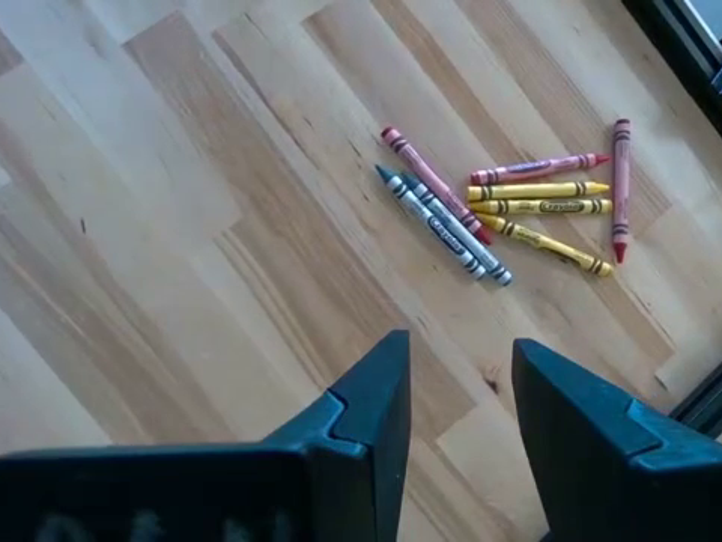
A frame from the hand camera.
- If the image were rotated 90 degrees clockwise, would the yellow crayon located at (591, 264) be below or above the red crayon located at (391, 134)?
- below
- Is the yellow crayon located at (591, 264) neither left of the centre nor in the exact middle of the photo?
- yes
